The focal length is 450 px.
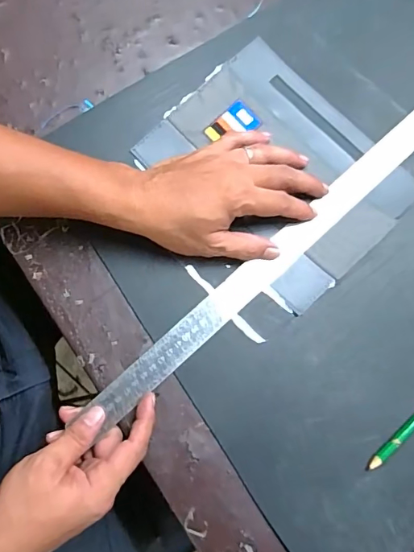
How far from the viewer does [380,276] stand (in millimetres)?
431

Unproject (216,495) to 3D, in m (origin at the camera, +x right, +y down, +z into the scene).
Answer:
(0.004, 0.182, 0.374)

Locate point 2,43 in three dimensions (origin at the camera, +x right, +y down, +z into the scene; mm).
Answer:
(-208, -233, 433)

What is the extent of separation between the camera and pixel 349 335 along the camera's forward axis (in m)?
0.417

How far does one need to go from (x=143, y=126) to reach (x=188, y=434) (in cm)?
28.4

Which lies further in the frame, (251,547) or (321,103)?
(321,103)

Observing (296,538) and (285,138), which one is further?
(285,138)

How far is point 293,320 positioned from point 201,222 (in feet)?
0.405

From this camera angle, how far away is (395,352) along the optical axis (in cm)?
41.9

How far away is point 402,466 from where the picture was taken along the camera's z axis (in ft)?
1.299

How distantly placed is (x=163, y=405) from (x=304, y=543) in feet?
0.505

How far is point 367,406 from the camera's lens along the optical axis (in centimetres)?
40.6

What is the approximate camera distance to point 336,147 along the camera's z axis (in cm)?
45.2

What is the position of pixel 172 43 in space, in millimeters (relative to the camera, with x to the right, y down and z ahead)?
(-39, -233, 457)

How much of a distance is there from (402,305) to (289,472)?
0.583 feet

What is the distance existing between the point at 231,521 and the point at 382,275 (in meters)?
0.250

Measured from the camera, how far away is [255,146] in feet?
1.355

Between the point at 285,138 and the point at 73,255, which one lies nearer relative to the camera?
the point at 73,255

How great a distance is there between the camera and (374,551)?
378 mm

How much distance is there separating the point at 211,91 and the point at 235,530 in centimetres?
39.4

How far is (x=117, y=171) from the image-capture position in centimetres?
37.0
